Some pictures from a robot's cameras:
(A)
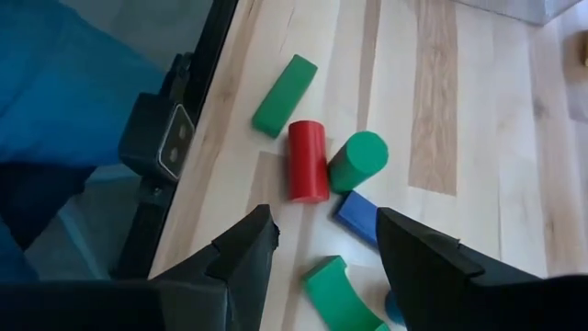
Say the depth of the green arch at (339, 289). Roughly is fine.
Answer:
21 cm
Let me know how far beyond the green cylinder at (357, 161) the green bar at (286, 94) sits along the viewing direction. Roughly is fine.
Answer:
6 cm
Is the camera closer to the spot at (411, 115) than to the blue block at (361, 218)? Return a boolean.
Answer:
false
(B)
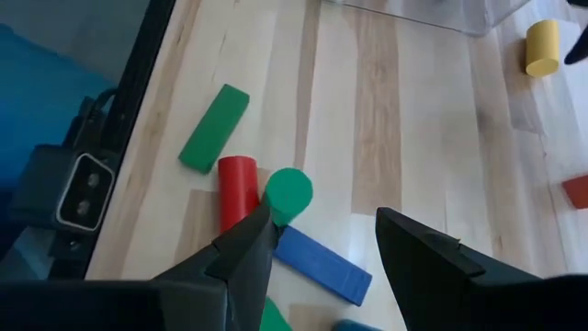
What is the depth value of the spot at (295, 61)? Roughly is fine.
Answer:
29 cm
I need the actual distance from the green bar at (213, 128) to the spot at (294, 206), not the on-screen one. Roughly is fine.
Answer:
10 cm
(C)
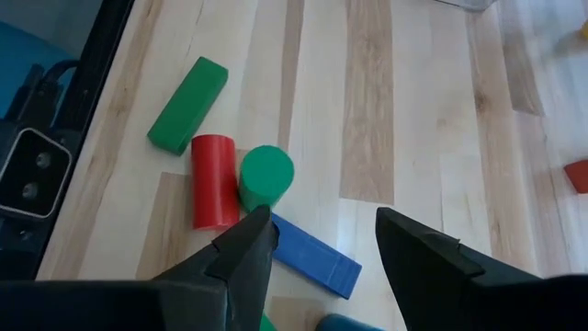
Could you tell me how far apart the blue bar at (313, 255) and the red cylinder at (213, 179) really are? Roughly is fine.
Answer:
8 cm
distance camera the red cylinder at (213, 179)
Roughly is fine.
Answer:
19 cm
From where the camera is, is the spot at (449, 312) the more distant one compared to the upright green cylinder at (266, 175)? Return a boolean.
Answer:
false
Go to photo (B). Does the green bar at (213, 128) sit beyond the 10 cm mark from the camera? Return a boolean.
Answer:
true
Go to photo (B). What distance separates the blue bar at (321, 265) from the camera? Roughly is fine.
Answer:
22 cm
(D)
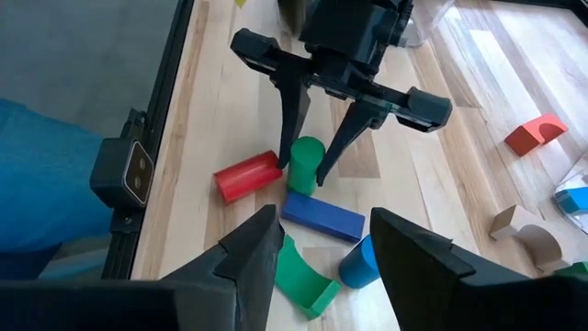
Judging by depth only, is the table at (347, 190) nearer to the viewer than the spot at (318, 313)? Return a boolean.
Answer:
false
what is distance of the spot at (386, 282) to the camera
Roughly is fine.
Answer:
9 cm
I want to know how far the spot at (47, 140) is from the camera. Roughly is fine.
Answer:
52 cm
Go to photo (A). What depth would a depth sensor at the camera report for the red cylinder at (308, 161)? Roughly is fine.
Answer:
22 cm
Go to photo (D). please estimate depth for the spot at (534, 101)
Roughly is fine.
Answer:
43 cm
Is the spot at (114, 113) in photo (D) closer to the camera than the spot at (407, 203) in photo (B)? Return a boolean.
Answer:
false
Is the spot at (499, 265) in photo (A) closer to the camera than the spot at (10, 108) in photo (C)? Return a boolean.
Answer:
true
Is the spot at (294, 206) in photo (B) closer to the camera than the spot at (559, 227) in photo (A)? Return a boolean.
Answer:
true
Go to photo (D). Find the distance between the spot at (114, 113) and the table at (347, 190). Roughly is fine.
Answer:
132 cm
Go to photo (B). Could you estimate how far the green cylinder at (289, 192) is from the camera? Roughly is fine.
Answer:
18 cm
